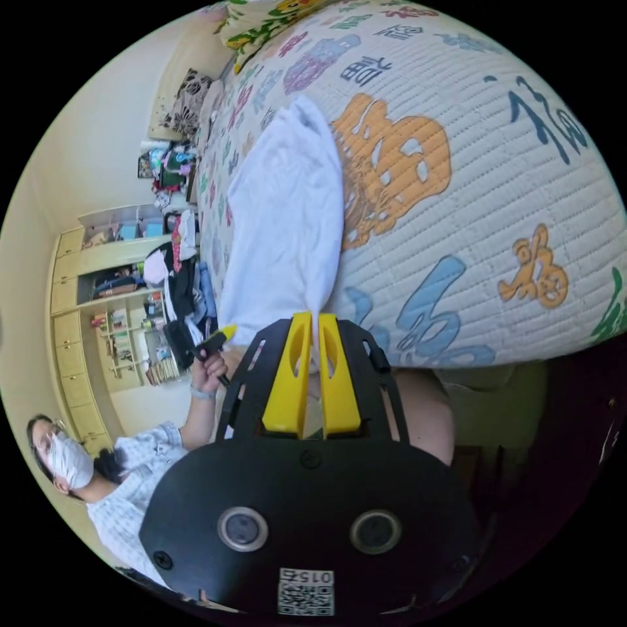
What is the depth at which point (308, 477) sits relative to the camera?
39mm

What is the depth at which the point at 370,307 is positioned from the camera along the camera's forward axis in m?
0.158

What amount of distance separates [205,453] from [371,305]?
152 mm

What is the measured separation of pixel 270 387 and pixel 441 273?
0.414 feet

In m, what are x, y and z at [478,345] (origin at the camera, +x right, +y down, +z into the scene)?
(0.125, 0.020, 0.106)

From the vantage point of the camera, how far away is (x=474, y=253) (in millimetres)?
86

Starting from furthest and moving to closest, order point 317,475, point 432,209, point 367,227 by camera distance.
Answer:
point 367,227 > point 432,209 > point 317,475

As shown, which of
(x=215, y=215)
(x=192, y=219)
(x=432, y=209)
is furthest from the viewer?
(x=192, y=219)

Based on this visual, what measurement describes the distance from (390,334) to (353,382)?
9.8 centimetres

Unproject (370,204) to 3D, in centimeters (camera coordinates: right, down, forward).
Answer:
(4.7, -9.7, 13.4)

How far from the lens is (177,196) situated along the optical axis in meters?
1.337

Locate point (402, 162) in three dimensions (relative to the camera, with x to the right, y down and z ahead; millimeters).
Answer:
(68, -121, 102)

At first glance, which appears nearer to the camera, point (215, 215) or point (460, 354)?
point (460, 354)

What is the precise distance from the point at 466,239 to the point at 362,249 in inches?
3.33

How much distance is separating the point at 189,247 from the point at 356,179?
1.516 meters

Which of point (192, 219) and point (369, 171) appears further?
point (192, 219)

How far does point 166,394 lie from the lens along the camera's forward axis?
5.882 feet

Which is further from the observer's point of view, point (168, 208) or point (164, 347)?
point (164, 347)

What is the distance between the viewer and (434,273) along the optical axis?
11.1 cm

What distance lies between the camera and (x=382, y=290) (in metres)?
0.146

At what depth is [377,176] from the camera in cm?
12.1

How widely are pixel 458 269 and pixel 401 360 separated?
104 millimetres

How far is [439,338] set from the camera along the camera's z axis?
0.125 metres
